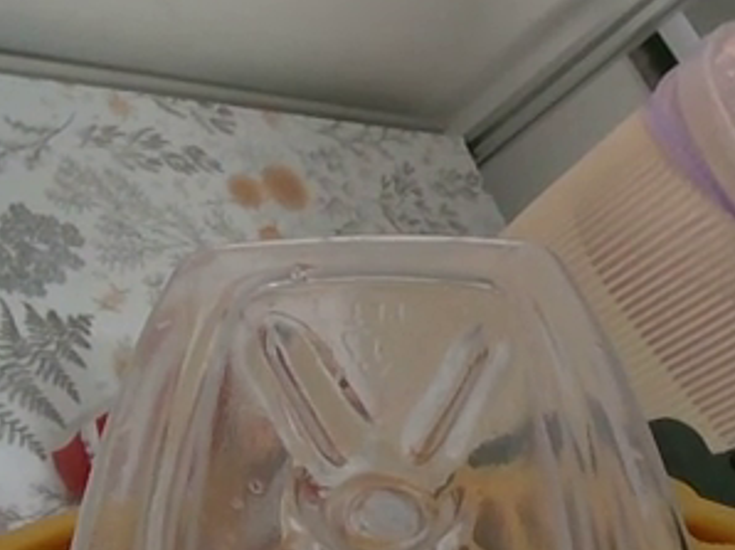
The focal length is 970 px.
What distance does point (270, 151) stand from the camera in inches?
28.23

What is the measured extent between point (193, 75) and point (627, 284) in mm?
410

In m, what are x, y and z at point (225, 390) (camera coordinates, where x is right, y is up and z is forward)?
(-0.011, -0.009, 0.078)

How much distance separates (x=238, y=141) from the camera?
699 millimetres

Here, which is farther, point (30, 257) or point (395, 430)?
point (30, 257)

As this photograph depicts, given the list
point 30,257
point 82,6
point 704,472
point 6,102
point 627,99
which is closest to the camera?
point 704,472

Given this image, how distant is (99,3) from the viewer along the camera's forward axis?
0.651 meters

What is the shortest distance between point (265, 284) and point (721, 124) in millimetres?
425

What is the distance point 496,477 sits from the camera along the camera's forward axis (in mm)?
72

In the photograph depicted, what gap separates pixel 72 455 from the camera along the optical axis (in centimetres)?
46.4

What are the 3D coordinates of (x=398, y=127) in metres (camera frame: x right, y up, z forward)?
(0.028, 0.133, 0.864)

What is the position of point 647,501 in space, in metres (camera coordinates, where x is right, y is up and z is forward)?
(0.020, -0.016, 0.072)

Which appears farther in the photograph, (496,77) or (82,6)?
(496,77)

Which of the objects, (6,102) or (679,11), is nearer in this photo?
(6,102)

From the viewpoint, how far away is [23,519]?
0.456 m

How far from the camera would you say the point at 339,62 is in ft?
2.743

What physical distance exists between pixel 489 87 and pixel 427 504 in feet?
3.000

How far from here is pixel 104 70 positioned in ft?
2.290

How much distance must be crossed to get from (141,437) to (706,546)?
4.6cm

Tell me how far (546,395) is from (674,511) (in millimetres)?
13

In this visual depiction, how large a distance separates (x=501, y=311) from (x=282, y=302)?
0.019m

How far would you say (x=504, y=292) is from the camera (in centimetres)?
8.7

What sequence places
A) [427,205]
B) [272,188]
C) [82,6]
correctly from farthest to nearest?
1. [427,205]
2. [272,188]
3. [82,6]
